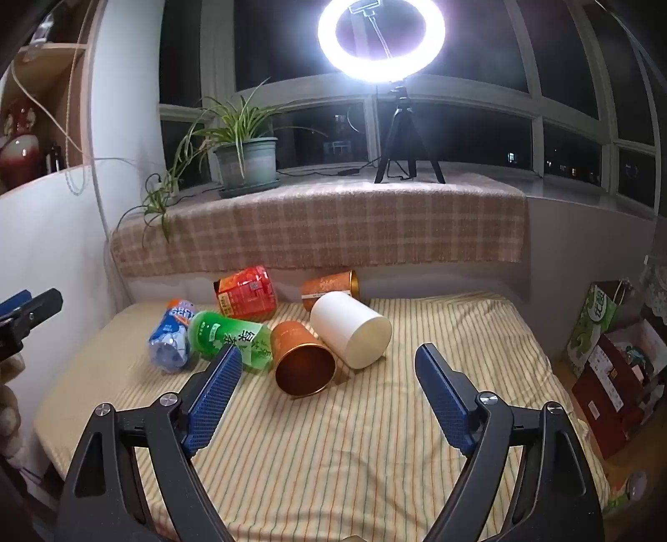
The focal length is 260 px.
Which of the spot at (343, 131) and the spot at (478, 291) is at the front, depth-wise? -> the spot at (478, 291)
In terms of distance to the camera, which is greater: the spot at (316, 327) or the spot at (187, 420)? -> the spot at (316, 327)
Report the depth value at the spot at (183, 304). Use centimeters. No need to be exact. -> 38 cm
